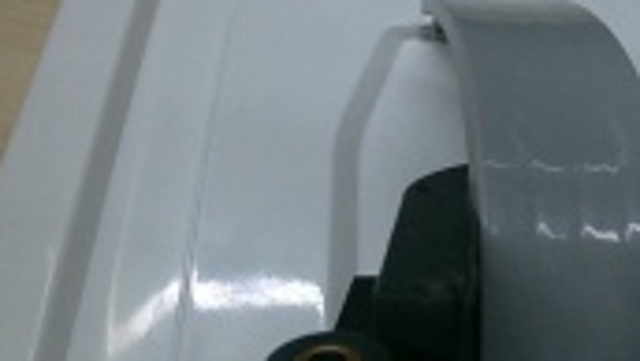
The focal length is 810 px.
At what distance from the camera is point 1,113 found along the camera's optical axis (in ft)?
0.701

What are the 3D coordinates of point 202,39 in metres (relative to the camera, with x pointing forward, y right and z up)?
(0.212, -0.027, 0.035)

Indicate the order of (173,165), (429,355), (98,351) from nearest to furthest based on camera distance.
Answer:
1. (429,355)
2. (98,351)
3. (173,165)

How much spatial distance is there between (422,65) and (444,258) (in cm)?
11.8

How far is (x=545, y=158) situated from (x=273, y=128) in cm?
10.8

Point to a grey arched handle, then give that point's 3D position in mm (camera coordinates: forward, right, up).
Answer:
(567, 169), at (89, 28, 1)

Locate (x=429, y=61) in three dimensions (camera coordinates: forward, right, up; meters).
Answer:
(0.192, 0.027, 0.028)

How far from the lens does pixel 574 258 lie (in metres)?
0.083

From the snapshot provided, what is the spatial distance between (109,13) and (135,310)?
79 millimetres

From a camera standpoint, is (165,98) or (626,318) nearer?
(626,318)

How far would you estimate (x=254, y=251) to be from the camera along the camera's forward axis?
175 millimetres

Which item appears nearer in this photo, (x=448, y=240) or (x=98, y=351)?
(x=448, y=240)

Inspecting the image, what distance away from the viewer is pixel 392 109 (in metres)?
0.186

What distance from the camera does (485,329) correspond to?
84 millimetres

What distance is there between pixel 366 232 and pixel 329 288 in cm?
1.4

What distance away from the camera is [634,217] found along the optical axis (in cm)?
8.4

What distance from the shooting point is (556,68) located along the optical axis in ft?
0.357

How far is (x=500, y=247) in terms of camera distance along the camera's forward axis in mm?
85
